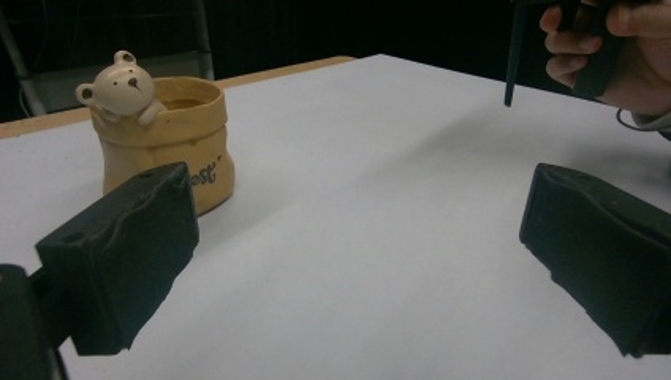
How far does the spot at pixel x=445, y=238 lie from the point of view of this shot, in cm? Leave out the unit. Answer: 23.3
How far does the cup located at x=170, y=143 lie from the point of view of this shot, in cm? Leave out the unit. Answer: 19.6
How far does the spot at pixel x=296, y=16 lie from the point of view of this shot, in cm? Leave out the unit. Answer: 145.9
How far does the spot at pixel x=166, y=32 lie from the point of view of this shot, in cm? Leave out the unit. Answer: 168.5
How far does the spot at pixel x=246, y=78 lie from the point of view of this shot, in cm? Leave out the unit. Answer: 59.4
How far does the spot at pixel x=312, y=160 lie from the point of view of this shot, in cm? Leave out the unit. Answer: 31.5
I'm wondering how far the spot at pixel x=445, y=238 is from the spot at pixel x=296, y=16. I need it in cm. Leave out the unit. Answer: 146.8
Can you tell how far the spot at pixel x=225, y=284 is from the camera, in cm? Leave out the unit. Answer: 18.9
